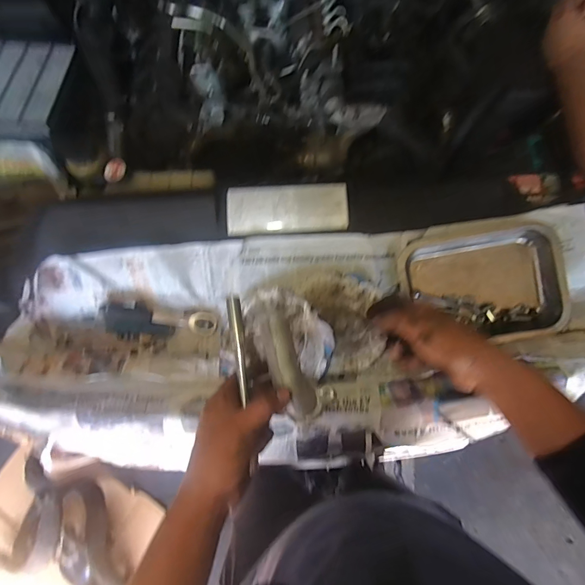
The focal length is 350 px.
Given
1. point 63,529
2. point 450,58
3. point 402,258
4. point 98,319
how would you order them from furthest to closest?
1. point 63,529
2. point 450,58
3. point 98,319
4. point 402,258

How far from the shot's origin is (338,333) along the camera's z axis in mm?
578

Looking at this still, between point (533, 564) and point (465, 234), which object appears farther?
point (533, 564)

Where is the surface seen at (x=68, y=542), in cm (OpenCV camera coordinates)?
(-85.1, 94.8, 132.6)

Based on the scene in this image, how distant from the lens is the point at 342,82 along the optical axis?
27.88 inches

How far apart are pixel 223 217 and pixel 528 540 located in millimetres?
1770

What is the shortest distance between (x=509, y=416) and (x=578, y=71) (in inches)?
26.45

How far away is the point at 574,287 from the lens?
1.954 ft

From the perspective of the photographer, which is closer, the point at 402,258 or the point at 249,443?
the point at 249,443

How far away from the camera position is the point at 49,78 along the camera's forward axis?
0.80 meters

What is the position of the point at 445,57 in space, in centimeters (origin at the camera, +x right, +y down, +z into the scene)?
(36.0, -55.6, 82.5)

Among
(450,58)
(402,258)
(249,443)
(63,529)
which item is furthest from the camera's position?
(63,529)

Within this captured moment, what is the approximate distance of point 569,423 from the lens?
34.7cm

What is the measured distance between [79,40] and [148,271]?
61.9 cm

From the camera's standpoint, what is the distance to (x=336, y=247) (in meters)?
0.61

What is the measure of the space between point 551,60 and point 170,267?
81.3cm

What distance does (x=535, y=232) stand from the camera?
1.906 feet

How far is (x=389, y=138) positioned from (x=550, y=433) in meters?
0.58

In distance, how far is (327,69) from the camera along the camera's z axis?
699 millimetres

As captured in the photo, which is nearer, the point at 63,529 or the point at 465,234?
the point at 465,234

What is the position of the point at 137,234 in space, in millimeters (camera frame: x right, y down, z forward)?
(-273, -103, 615)

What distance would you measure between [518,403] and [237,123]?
0.75m

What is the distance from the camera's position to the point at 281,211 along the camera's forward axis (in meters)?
0.62
